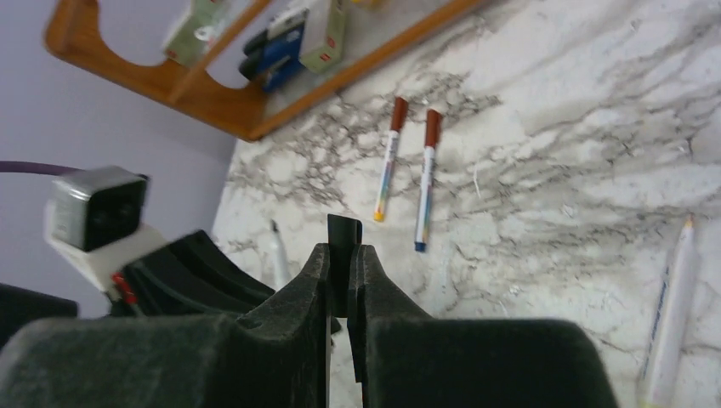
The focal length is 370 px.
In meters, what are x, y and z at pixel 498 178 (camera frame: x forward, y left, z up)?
(0.306, -0.113, 0.023)

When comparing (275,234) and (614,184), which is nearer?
(614,184)

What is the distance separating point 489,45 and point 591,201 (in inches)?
7.33

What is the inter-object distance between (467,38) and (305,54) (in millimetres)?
235

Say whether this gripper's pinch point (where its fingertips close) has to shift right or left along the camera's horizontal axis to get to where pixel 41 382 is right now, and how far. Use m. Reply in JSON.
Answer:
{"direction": "left", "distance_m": 0.020}

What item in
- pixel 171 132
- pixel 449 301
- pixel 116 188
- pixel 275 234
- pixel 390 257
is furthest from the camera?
pixel 171 132

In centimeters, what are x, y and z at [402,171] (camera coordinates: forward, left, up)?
(38.7, -4.1, 3.7)

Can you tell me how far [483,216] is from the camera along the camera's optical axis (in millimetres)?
307

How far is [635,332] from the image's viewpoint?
21.5 cm

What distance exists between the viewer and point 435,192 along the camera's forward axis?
1.142 feet

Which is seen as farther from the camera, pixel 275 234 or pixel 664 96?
pixel 275 234

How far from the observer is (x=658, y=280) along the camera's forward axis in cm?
21.5

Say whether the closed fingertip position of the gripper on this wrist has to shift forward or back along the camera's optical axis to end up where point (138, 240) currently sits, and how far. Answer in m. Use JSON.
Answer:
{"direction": "forward", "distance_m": 0.088}

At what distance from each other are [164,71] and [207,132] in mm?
195

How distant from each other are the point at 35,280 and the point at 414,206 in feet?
1.915

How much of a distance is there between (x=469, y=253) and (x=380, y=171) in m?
0.148

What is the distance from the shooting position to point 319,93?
51.0 cm

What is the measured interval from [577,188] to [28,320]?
1.205 ft

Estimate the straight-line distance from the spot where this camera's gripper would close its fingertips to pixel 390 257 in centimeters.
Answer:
22.0

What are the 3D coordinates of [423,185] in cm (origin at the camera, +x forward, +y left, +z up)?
(35.0, -5.7, 2.0)

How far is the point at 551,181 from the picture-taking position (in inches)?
10.82

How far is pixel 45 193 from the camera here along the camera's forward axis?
1.827 feet

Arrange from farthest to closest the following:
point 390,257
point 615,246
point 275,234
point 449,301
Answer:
point 275,234 > point 390,257 > point 449,301 > point 615,246

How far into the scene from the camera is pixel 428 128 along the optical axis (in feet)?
1.200

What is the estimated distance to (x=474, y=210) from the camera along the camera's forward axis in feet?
1.031

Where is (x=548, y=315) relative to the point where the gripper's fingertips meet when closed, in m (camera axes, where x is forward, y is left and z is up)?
(0.101, -0.134, -0.056)

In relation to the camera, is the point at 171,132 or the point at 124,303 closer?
the point at 124,303
